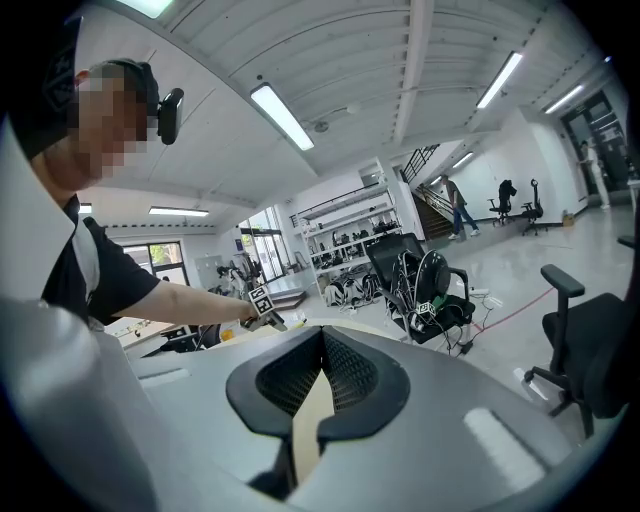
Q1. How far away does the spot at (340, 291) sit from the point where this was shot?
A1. I'd say 260.5 centimetres.

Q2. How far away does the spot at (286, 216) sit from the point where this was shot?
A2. I'd say 474.0 centimetres.

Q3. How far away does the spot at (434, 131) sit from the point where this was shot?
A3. I'd say 239.3 centimetres.

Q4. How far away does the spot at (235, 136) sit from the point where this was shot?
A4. I'd say 158.3 centimetres.

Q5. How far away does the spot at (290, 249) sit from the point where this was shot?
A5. I'd say 490.1 centimetres.

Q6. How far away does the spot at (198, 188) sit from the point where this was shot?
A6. I'd say 228.7 centimetres.

